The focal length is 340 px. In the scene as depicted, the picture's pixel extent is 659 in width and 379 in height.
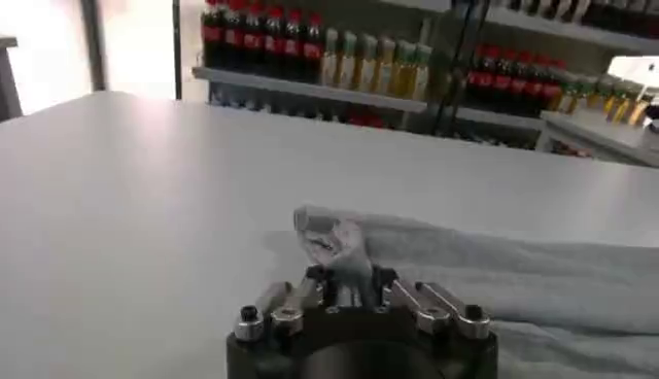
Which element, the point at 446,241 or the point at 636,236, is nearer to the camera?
the point at 446,241

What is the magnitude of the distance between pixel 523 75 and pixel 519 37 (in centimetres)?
16.9

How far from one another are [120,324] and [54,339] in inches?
0.98

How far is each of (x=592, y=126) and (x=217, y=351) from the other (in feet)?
4.18

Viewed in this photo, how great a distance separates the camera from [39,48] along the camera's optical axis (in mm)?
1752

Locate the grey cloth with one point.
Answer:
(335, 247)

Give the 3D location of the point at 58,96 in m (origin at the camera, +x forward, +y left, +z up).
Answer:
(1.866, 1.510, 0.540)

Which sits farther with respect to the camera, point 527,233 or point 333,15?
point 333,15

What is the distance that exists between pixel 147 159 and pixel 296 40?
0.94 m

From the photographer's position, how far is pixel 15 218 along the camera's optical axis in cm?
20.8

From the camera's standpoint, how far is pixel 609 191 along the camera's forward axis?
41.4cm

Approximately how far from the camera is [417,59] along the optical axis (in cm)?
114.6

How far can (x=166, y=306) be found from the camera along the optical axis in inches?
6.72

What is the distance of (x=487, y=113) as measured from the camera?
4.039 ft

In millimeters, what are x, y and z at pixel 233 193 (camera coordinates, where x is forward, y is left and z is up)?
(273, 78, 1)

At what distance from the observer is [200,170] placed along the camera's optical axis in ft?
0.97

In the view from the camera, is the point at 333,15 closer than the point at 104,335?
No

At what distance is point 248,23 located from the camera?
1.07 metres
